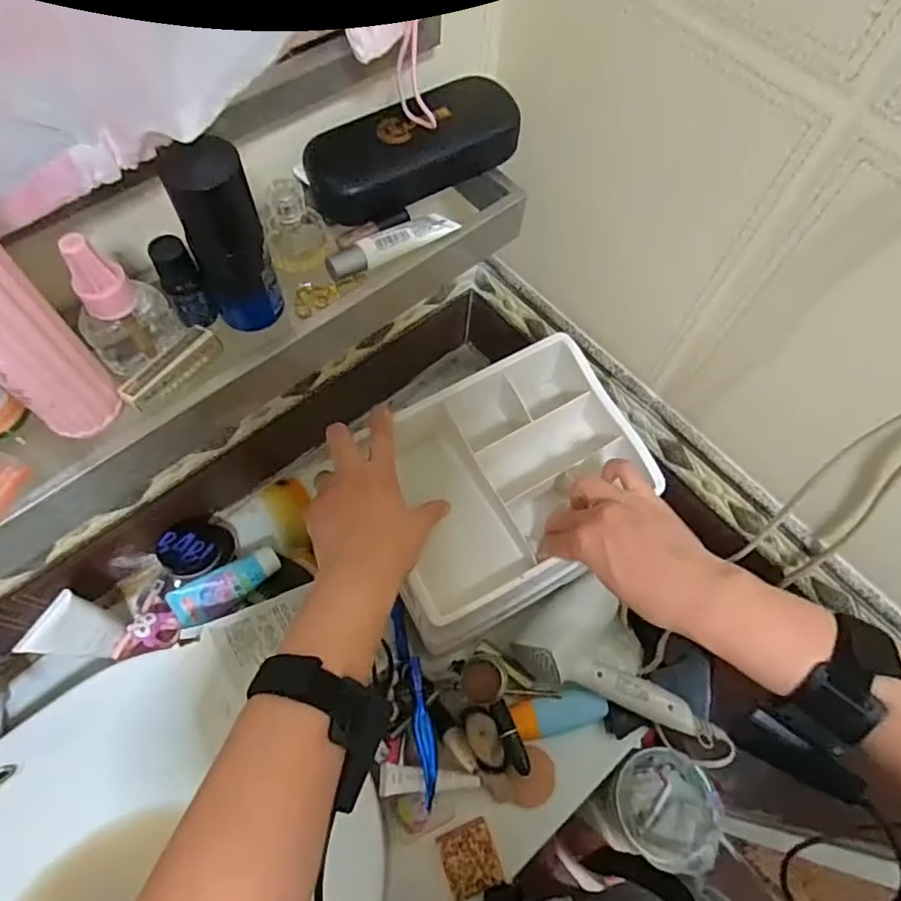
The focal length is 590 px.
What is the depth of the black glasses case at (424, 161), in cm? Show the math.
Edge pixels: (310, 195), (520, 111)
True size ≈ 16.3 cm
Size in the image = √((520 − 310)² + (195 − 111)²) = 226 px
Distance from the camera = focal length × true size ÷ size in the image = 590 × 16.3 ÷ 226 = 42.6 cm
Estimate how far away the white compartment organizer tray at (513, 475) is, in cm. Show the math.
Edge pixels: (403, 600), (646, 448)
True size ≈ 25.5 cm
Size in the image = √((646 − 403)² + (600 − 448)²) = 287 px
Distance from the camera = focal length × true size ÷ size in the image = 590 × 25.5 ÷ 287 = 52.4 cm
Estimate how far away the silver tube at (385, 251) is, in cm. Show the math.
Edge pixels: (328, 273), (450, 219)
True size ≈ 9.2 cm
Size in the image = √((450 − 328)² + (273 − 219)²) = 133 px
Distance from the camera = focal length × true size ÷ size in the image = 590 × 9.2 ÷ 133 = 40.8 cm
